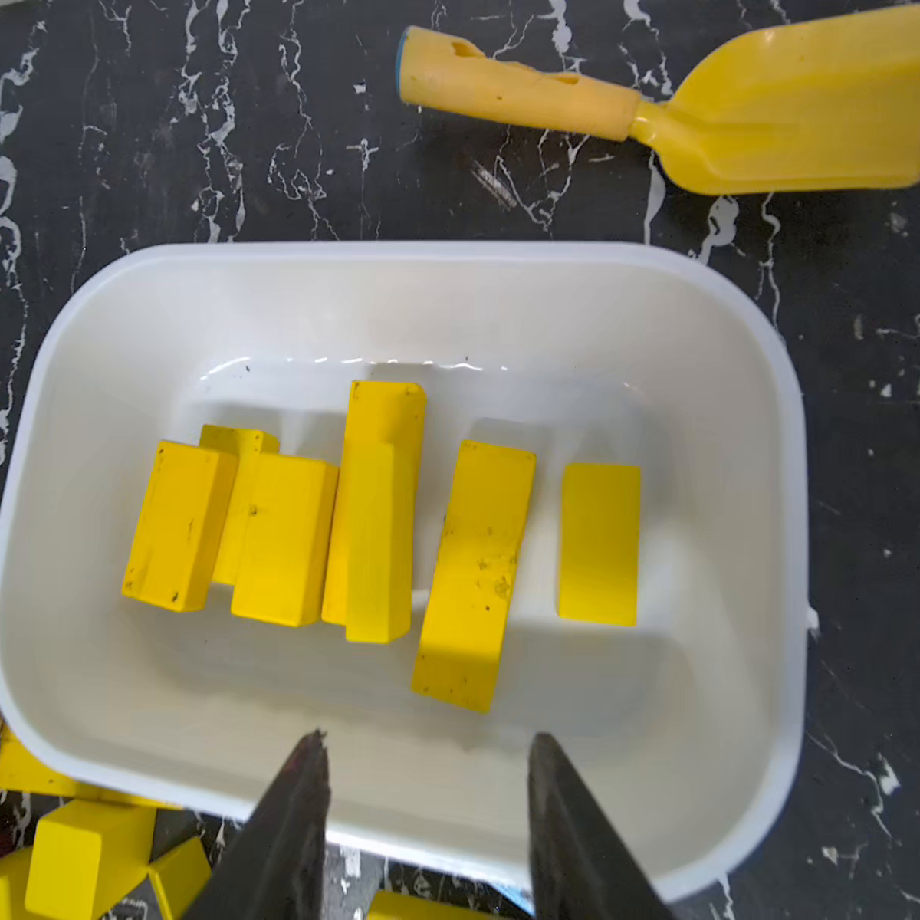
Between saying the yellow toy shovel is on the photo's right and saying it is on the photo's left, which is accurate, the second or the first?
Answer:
The first.
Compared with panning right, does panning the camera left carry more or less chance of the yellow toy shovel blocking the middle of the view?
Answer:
Less.
